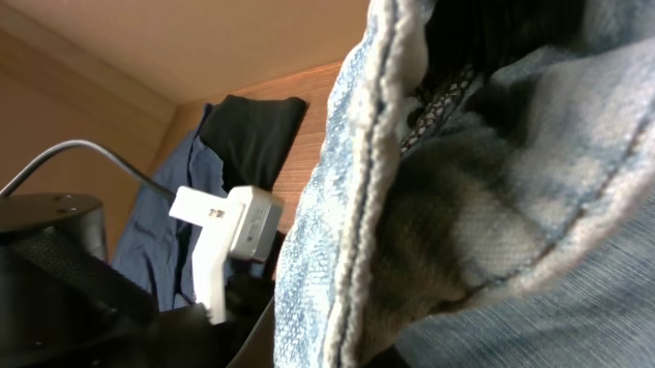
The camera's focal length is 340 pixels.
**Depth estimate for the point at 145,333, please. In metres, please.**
~0.168 metres

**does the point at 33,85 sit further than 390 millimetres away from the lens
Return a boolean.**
True

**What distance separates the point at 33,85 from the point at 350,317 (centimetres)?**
~77.0 centimetres

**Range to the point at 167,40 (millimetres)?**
~495 millimetres

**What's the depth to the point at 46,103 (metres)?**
~0.600 metres

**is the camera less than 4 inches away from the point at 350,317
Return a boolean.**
True

